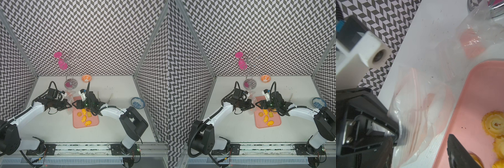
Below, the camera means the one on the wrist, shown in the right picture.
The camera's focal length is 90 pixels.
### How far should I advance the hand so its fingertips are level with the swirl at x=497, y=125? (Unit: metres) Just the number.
0.050

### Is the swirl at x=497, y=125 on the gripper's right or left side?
right

